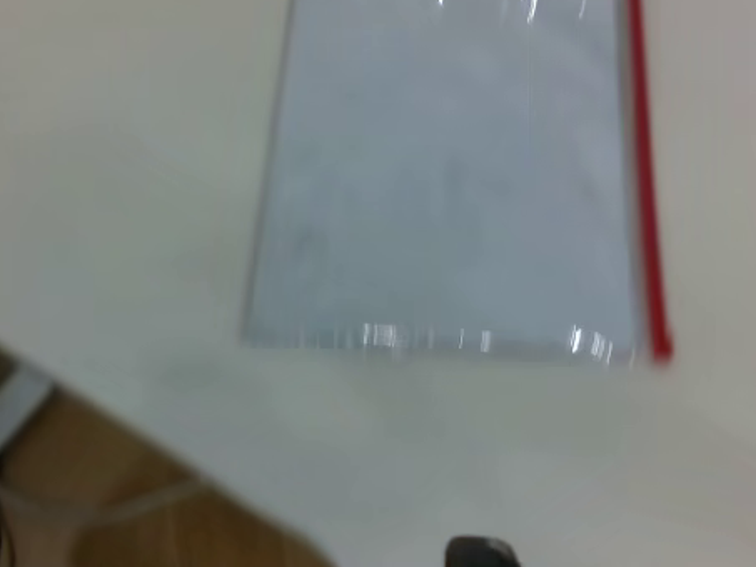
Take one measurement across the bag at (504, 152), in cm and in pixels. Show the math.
Physical size ~ 22.9 cm
Opposite edges: (265, 173), (647, 141)
Size in pixels = sqrt((647 - 265)**2 + (173 - 141)**2) = 383 px
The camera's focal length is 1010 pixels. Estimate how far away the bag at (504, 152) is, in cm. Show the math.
Distance from the camera = focal length * physical size / size in pixels = 1010 * 22.9 / 383 = 60.4 cm
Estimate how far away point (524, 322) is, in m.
0.560
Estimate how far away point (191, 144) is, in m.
0.640
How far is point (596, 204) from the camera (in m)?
0.592
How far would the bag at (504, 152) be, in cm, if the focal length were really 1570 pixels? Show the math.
Distance from the camera = focal length * physical size / size in pixels = 1570 * 22.9 / 383 = 93.9 cm
